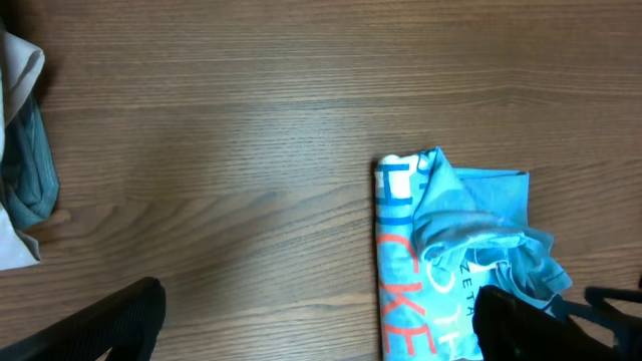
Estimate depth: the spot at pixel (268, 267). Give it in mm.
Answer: 336 millimetres
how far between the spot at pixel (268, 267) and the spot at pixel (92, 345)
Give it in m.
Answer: 0.274 metres
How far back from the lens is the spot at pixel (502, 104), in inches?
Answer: 15.7 inches
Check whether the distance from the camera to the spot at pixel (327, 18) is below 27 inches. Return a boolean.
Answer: True
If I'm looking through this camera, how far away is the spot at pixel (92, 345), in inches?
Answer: 2.6 inches
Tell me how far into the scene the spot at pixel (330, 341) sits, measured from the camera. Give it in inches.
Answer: 14.0 inches
